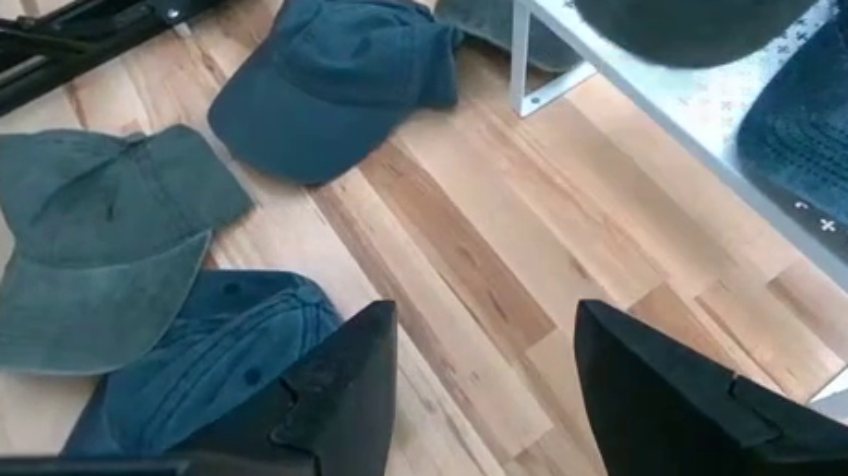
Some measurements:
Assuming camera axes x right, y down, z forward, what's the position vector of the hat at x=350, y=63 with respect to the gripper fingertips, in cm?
(-8.0, -14.2, 36.1)
